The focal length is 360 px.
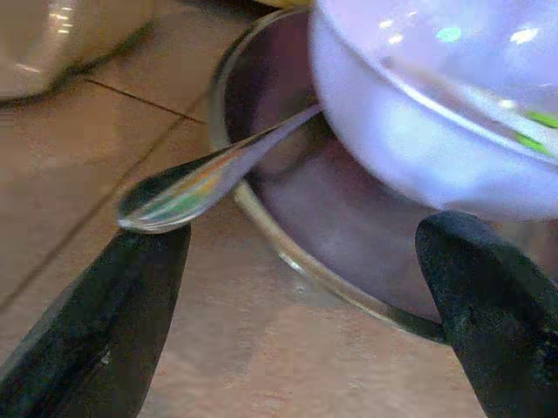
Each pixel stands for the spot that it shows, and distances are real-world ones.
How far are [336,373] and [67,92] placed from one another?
173 mm

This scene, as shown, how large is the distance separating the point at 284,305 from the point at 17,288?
0.293ft

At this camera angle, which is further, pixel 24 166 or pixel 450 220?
pixel 24 166

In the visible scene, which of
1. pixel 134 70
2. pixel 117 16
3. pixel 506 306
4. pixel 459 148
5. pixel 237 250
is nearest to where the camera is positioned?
pixel 506 306

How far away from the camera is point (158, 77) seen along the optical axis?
18.4cm

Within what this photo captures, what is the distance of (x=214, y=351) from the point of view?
113mm

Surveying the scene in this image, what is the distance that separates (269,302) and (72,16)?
134 millimetres

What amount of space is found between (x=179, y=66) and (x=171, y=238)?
0.14 metres

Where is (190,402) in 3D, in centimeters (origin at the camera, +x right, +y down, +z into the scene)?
(-2.8, 5.8, 10.3)

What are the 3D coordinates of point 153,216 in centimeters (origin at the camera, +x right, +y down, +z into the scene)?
(-2.8, 0.2, 7.5)

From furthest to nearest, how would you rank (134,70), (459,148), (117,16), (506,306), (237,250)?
(134,70)
(117,16)
(237,250)
(459,148)
(506,306)

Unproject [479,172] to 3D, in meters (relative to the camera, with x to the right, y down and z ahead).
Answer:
(0.051, -0.009, 0.091)

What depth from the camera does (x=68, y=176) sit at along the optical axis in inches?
5.62

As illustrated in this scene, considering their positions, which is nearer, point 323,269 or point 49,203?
point 323,269

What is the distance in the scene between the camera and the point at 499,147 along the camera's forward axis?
0.08 meters

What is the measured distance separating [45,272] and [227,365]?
7.0 cm

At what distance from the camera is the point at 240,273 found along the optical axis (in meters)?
0.13

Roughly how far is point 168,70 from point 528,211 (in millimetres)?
176

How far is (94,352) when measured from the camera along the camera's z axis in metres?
0.06

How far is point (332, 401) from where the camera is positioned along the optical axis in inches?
4.31

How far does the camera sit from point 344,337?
12.1 cm

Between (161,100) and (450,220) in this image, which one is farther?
(161,100)

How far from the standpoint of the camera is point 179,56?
0.20 meters
